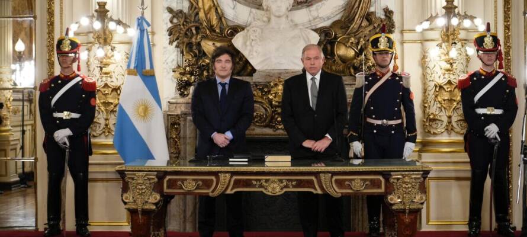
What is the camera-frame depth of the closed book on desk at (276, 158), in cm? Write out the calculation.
Edges: (264, 158), (291, 158)
Physical size across the line of sight ≈ 17.5 cm
Apparent size = 291 − 264 = 27 px
Focal length ≈ 670 px
Distance = focal length × physical size ÷ apparent size = 670 × 17.5 ÷ 27 = 434.3 cm
